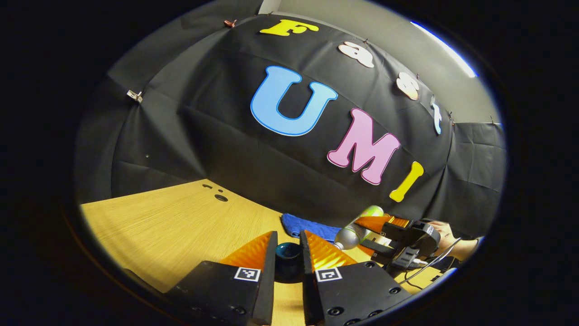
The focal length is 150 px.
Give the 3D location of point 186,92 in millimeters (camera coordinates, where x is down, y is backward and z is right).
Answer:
(-396, -456, -496)

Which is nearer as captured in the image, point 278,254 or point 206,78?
point 278,254

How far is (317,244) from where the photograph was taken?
103 millimetres

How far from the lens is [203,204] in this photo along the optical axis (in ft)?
1.285

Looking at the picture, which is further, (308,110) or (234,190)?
(234,190)

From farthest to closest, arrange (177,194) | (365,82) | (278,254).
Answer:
(365,82)
(177,194)
(278,254)

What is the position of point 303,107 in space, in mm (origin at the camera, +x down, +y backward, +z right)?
(-293, -592, 47)

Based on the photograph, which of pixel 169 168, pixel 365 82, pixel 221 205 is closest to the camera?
pixel 221 205

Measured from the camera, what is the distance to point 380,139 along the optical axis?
64.9 centimetres

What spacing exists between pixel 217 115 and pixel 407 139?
3.384 feet

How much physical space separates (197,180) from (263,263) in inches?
25.72

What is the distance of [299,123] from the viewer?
0.603 metres

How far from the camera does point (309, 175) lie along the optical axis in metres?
0.654

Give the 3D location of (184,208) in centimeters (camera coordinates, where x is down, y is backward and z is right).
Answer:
(12.8, -30.2, -29.5)

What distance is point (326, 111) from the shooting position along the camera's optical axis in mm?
608

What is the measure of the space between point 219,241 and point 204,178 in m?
0.494

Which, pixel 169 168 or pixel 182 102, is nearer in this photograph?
pixel 182 102

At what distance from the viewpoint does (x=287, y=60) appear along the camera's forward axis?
1.750 feet

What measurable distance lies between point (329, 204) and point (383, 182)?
0.337 m

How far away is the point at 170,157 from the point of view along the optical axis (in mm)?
508

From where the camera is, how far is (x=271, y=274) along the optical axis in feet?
0.200

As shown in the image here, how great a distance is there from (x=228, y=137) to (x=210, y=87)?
297mm

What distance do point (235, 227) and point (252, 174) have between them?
0.323 metres
